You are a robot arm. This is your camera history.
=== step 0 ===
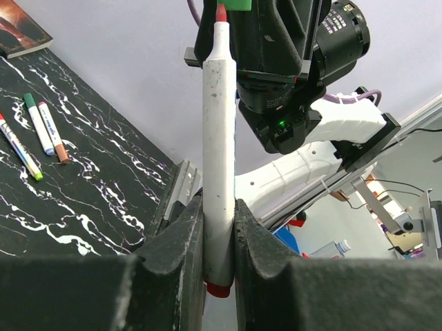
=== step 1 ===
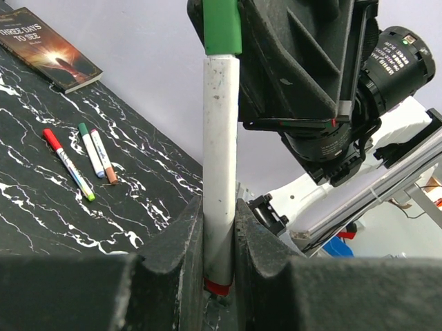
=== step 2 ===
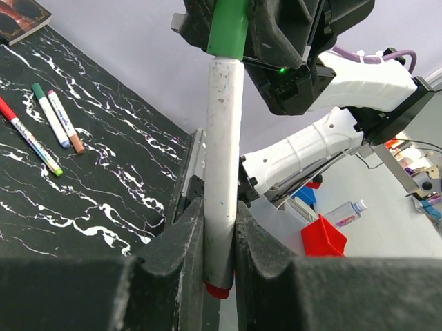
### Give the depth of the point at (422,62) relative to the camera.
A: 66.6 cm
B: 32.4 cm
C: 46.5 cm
A

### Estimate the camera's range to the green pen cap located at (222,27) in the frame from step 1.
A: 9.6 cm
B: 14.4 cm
A

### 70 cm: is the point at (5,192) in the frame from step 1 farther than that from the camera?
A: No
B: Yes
A

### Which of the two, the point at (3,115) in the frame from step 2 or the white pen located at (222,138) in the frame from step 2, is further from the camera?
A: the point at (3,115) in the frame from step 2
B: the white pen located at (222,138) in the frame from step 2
A

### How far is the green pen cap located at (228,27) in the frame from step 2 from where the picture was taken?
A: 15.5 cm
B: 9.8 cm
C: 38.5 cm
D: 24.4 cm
B

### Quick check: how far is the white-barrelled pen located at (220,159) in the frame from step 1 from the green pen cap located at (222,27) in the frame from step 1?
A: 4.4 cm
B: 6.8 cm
A

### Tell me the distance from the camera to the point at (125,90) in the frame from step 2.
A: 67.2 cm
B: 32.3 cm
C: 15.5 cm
A

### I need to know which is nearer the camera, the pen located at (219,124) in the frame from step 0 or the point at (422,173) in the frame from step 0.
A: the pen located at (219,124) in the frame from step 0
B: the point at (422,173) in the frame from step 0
A

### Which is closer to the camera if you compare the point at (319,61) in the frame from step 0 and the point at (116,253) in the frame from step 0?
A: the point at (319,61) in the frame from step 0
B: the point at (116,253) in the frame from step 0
A

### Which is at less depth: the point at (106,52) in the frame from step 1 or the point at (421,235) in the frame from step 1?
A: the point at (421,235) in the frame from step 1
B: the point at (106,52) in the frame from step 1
B

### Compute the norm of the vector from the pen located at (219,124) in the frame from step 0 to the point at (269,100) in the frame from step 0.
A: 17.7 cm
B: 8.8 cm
A

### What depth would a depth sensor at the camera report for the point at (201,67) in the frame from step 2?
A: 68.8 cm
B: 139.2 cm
A

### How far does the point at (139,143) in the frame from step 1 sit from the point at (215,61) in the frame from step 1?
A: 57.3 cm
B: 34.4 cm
A

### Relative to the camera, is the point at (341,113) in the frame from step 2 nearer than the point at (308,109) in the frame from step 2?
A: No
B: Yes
A

